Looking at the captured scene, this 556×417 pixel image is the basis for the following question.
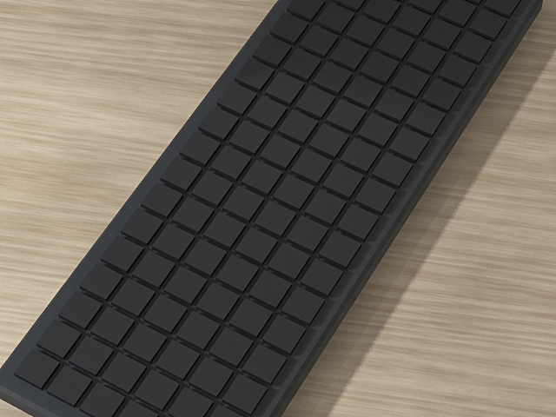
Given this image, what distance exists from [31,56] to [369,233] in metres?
0.227

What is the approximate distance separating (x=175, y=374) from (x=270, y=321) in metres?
0.056

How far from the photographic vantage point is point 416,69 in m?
0.915

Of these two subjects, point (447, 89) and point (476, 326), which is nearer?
point (476, 326)

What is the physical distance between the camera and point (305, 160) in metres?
0.882

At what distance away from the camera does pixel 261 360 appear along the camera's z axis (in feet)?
2.677

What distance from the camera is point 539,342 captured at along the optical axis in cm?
83.9

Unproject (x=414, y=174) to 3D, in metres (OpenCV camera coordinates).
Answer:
(0.072, -0.018, 0.880)

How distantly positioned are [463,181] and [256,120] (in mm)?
115

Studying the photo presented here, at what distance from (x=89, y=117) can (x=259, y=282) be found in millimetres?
151

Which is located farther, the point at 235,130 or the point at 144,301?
the point at 235,130

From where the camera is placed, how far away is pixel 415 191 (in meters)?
0.875

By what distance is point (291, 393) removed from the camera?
0.815 meters

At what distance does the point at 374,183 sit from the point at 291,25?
0.116 metres

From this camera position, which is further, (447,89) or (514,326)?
(447,89)

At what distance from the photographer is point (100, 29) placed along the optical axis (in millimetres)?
955

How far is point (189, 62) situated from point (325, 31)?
0.257 ft

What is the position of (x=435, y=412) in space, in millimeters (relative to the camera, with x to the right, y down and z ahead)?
(77, 99, 818)

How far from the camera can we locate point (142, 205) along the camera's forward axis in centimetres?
86.8

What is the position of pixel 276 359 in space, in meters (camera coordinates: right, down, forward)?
(-0.001, 0.073, 0.816)

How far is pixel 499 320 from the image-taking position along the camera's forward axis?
84.7cm
